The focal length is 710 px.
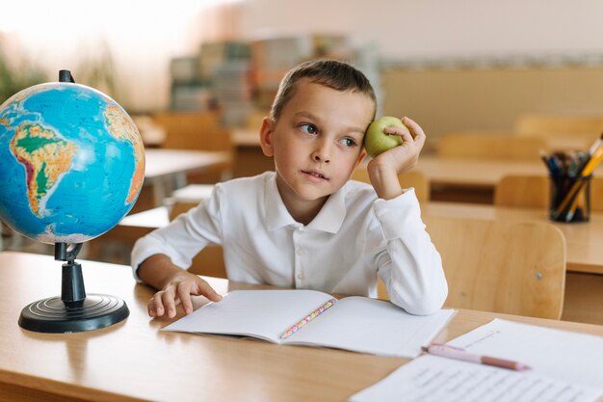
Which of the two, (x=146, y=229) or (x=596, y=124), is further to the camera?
(x=596, y=124)

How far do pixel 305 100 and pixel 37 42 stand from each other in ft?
17.2

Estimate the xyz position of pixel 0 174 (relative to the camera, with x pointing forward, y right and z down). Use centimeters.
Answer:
(111, -47, -4)

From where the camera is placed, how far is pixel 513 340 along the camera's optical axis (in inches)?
42.9

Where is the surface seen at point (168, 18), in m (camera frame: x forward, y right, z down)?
(7.21, -1.36, -1.85)

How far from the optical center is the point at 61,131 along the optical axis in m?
1.10

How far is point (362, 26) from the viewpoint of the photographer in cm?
693

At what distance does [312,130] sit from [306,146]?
0.04 m

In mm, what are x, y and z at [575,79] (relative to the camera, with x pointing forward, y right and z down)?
(6070, 2350, -1041)

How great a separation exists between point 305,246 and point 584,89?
5309mm

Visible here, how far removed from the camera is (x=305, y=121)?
1.40 metres

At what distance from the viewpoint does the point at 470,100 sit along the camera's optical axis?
657 centimetres

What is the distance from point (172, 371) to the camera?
984 mm

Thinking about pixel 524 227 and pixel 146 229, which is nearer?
pixel 524 227

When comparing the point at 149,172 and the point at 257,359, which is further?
the point at 149,172

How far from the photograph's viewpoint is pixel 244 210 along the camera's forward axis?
156cm

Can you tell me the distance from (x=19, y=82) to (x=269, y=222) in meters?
4.07

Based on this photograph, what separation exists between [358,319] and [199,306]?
311 mm

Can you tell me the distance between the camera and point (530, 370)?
0.97m

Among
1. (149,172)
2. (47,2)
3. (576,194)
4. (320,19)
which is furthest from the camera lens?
(320,19)

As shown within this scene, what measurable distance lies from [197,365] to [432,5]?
605 centimetres

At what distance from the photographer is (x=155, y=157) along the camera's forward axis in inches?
159

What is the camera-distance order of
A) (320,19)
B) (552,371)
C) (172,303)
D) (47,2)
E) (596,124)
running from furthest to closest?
(320,19) > (47,2) > (596,124) > (172,303) > (552,371)
